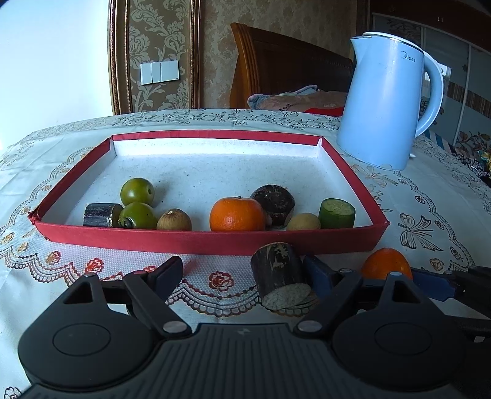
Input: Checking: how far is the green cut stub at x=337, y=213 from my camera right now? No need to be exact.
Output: It's roughly 18 centimeters from the lens.
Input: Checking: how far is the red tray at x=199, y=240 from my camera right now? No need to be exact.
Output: It's roughly 16 centimeters from the lens.
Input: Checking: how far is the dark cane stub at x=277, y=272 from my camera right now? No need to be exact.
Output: It's roughly 13 centimeters from the lens.
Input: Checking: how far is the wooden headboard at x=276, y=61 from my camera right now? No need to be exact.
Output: It's roughly 115 centimeters from the lens.
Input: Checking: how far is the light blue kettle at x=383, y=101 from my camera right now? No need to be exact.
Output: It's roughly 29 centimeters from the lens.
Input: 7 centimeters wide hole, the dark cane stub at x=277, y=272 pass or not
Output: Yes.
